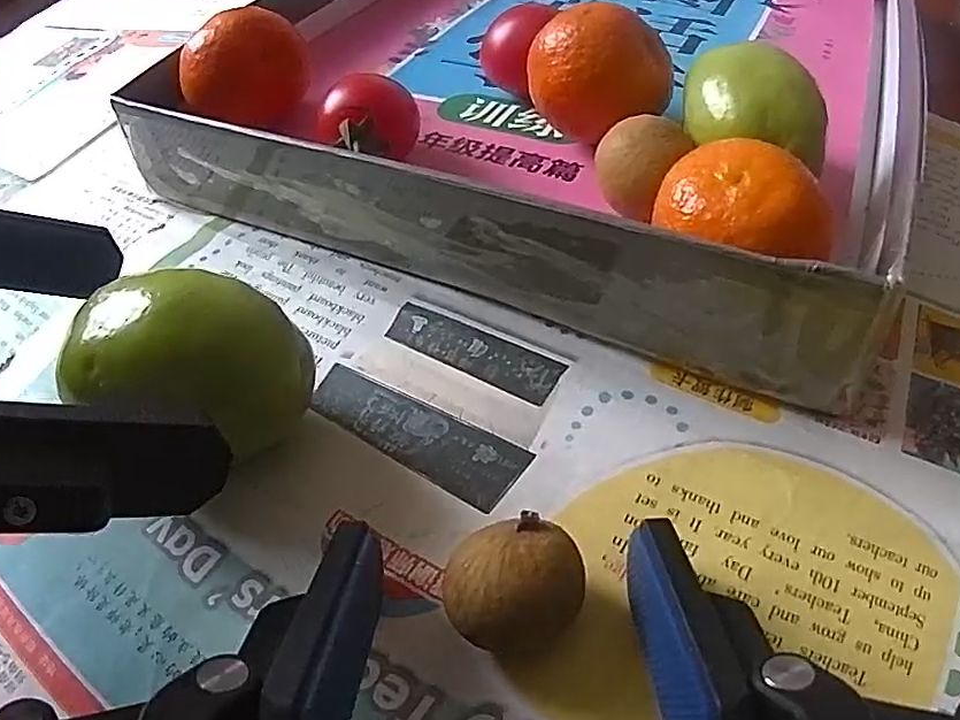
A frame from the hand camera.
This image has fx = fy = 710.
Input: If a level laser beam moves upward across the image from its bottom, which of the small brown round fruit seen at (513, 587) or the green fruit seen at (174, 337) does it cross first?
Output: the small brown round fruit
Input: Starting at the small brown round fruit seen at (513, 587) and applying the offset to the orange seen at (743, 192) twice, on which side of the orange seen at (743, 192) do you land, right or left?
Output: right
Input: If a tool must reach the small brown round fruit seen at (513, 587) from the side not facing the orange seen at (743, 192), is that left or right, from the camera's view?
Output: left
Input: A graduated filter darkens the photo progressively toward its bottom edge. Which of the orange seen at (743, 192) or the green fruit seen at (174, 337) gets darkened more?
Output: the green fruit
